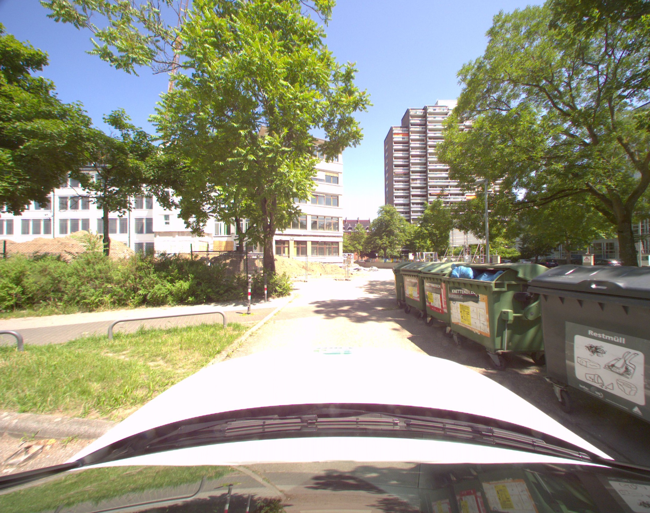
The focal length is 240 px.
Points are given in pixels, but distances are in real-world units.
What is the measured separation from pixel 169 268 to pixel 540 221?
1991 centimetres

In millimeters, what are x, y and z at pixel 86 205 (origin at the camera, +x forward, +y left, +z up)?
(42370, 42303, 8513)

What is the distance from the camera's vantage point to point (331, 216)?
4099 cm

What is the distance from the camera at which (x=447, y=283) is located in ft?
14.0

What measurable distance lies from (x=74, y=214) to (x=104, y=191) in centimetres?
4930

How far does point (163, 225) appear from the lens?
125 feet

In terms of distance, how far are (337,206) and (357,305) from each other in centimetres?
3542

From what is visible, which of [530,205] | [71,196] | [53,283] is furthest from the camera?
[530,205]

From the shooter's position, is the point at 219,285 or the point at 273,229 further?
the point at 273,229

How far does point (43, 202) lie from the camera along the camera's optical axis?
868 cm

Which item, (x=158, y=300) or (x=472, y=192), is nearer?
(x=158, y=300)

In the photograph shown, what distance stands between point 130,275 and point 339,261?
34.6 meters

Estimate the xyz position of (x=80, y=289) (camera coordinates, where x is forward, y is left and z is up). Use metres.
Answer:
(7.43, 7.61, -1.05)

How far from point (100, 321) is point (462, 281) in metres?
7.63

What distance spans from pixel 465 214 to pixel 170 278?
14.3m

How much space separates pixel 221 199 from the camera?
882cm

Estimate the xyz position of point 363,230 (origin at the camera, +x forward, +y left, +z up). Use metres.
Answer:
(61.36, -8.65, 6.18)

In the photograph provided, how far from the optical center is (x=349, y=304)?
788 cm

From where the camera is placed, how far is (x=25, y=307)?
6997 millimetres

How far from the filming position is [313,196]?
8583 millimetres

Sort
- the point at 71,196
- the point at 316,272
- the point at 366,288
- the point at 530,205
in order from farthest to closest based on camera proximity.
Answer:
the point at 316,272, the point at 530,205, the point at 366,288, the point at 71,196

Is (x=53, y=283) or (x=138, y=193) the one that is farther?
(x=138, y=193)

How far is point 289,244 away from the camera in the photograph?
3784 centimetres
